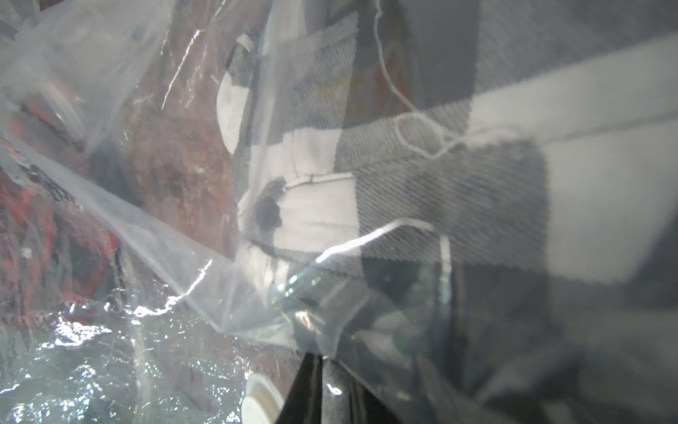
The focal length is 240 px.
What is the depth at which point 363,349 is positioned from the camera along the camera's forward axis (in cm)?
8.7

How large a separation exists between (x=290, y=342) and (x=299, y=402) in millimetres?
52

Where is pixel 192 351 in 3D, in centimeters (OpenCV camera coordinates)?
(-12.4, 11.0, 20.3)

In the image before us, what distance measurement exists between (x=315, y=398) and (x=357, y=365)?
0.01m

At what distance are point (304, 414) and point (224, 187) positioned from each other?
13.8cm

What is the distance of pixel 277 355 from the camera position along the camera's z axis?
0.15 metres

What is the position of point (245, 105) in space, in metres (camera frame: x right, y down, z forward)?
(-0.054, -0.058, 0.141)

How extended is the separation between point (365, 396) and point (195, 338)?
0.20m

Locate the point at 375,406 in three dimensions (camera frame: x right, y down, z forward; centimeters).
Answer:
(1.0, 4.7, 6.4)

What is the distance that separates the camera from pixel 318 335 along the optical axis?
97mm

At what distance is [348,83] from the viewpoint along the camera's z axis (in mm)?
85

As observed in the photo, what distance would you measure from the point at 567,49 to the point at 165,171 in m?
0.25

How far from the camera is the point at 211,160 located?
6.75 inches

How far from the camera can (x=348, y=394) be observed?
0.08m

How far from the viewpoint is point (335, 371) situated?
0.09 metres

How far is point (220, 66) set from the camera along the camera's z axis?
0.16m

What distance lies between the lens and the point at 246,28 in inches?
5.47
